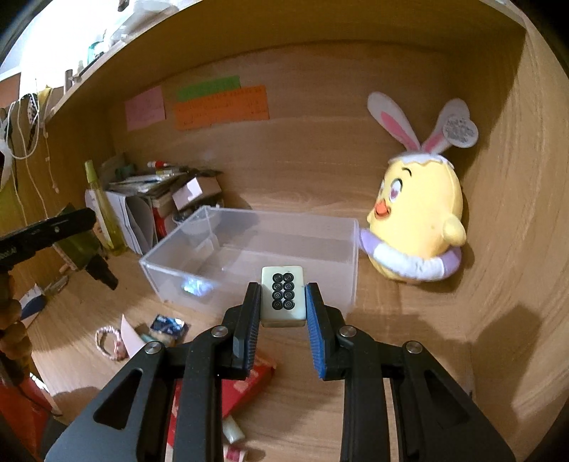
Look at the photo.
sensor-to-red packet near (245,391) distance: 156 millimeters
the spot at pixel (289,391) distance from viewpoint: 178 millimeters
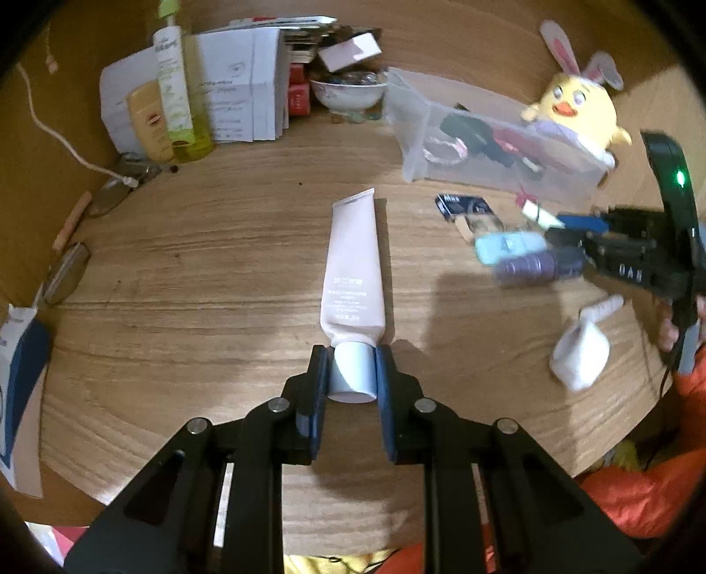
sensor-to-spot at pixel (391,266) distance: 170 millimeters
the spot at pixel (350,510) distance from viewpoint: 89 millimeters
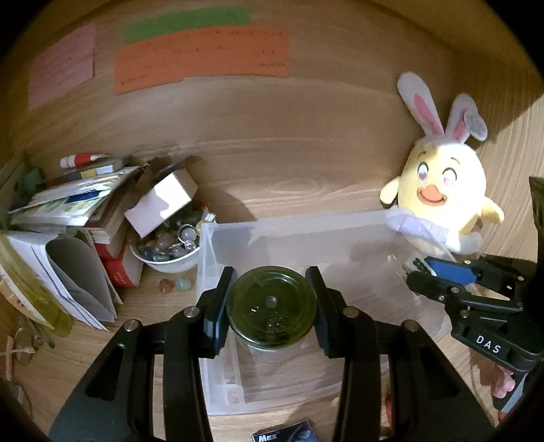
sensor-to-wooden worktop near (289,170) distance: 281 millimeters
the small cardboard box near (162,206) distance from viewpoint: 187 millimeters
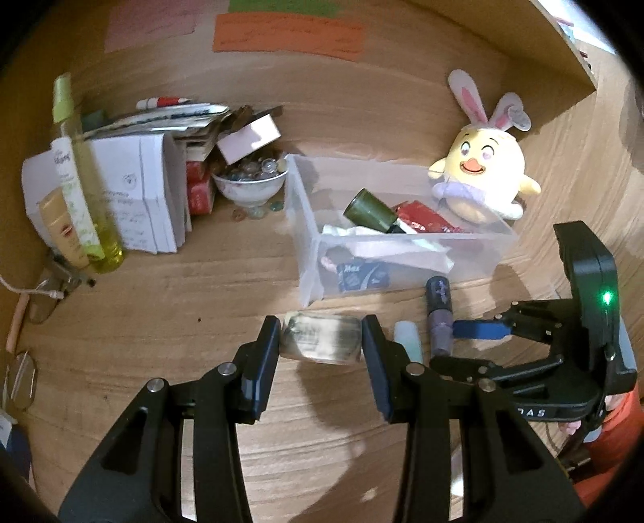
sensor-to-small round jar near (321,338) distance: 116 millimeters
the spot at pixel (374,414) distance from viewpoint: 152 millimeters
